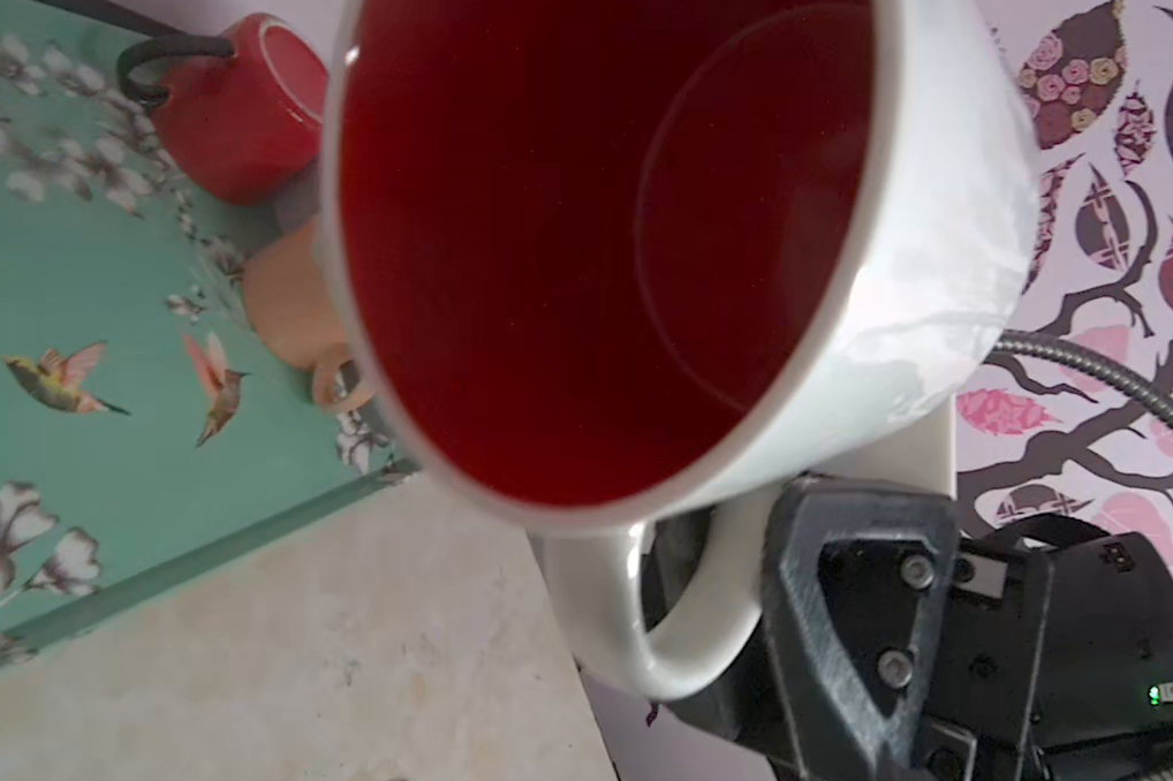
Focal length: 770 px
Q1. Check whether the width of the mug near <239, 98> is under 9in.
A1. yes

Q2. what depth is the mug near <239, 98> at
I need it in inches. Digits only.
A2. 18.5

